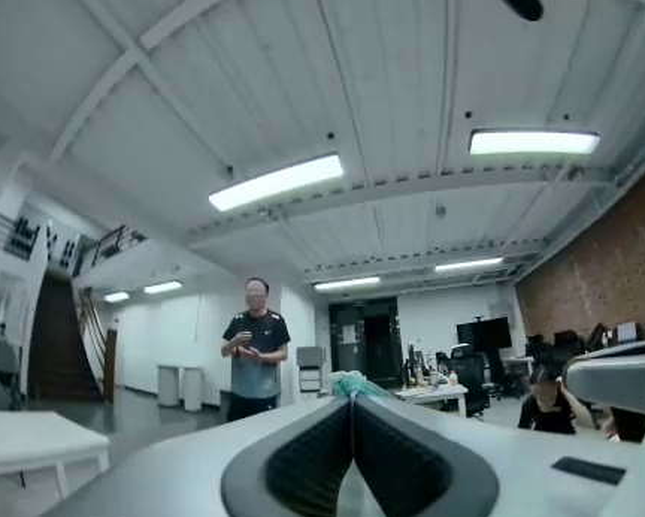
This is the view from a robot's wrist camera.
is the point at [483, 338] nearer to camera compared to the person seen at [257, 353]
no
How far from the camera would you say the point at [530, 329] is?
371 centimetres
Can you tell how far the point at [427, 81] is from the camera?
138 centimetres
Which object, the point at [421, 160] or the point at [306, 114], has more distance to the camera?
the point at [421, 160]
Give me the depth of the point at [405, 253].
403 centimetres
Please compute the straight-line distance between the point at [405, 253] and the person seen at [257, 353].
330 centimetres
